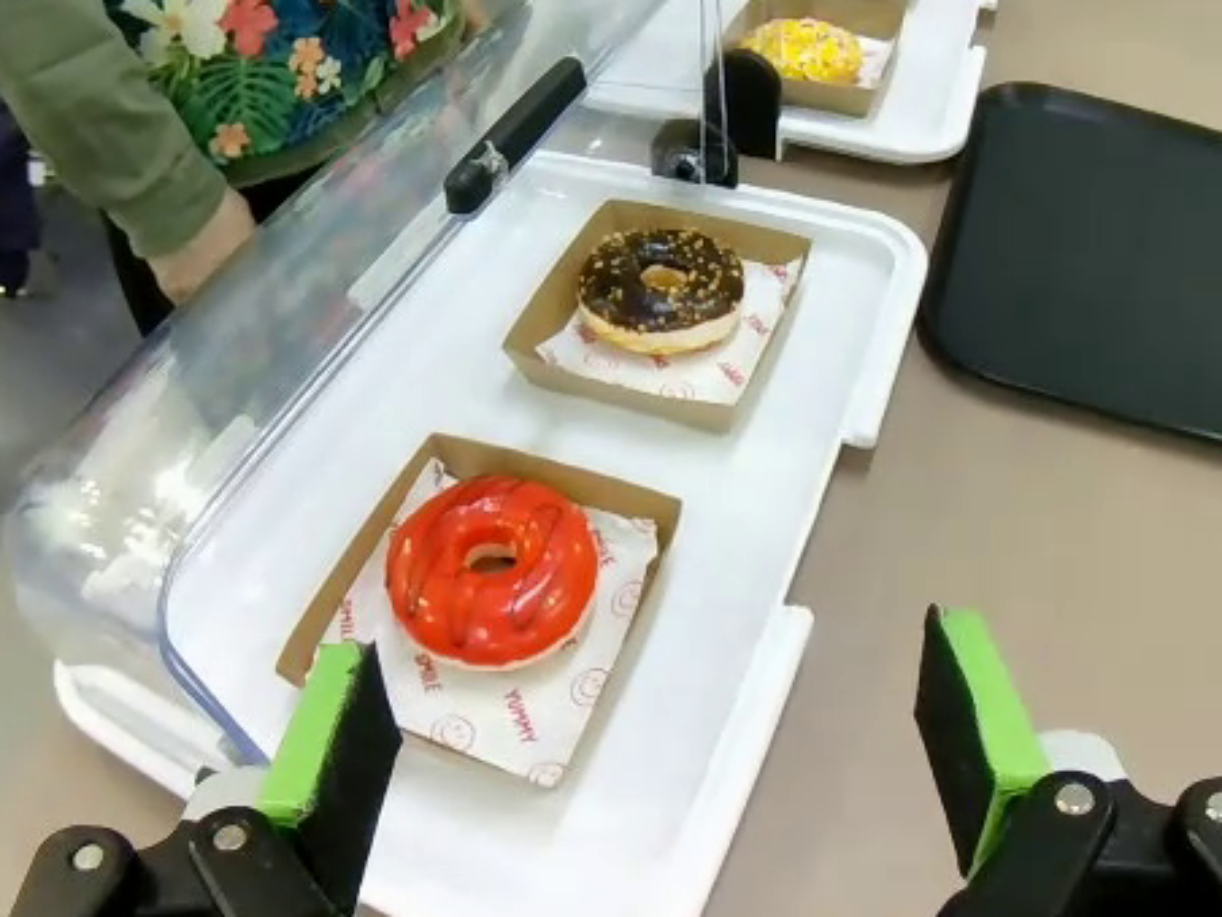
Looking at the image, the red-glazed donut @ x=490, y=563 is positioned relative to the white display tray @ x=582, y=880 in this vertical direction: up.
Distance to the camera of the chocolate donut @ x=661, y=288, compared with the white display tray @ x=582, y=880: farther.
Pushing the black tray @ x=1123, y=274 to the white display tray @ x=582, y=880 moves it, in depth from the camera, closer
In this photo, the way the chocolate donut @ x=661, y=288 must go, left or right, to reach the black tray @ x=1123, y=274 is right.
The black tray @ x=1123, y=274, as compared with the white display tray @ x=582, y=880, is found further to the right in the image.
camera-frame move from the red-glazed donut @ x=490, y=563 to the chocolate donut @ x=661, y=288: 86mm right, 132mm up and 121mm forward
